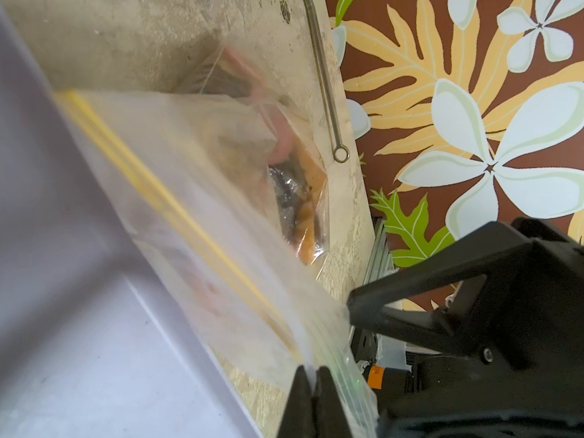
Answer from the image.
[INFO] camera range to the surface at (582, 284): 0.096 m.
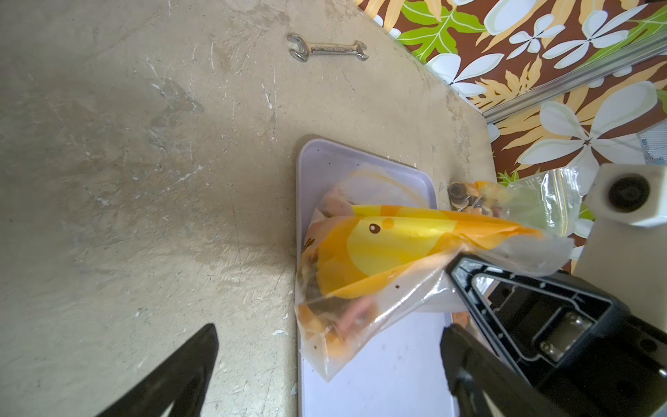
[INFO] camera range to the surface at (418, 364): 0.314 m.
